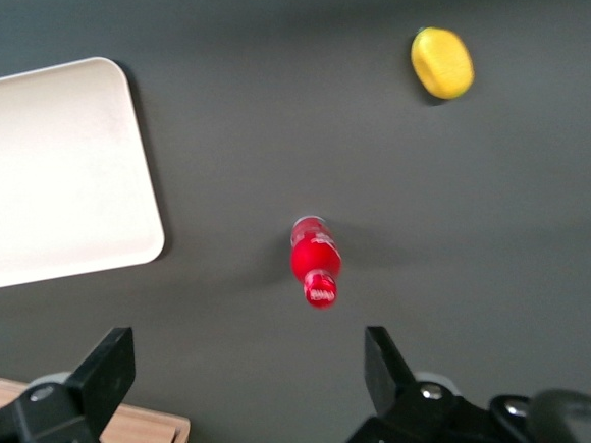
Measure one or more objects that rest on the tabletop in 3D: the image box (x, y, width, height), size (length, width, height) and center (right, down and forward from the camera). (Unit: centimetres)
1. red bottle: [290, 216, 51, 93]; [4.6, 4.1, 18.7]; [1.7, 2.6, 42.0] cm
2. yellow lemon: [411, 27, 63, 72]; [8.4, 5.6, 3.7]; [16.6, -18.3, 45.5] cm

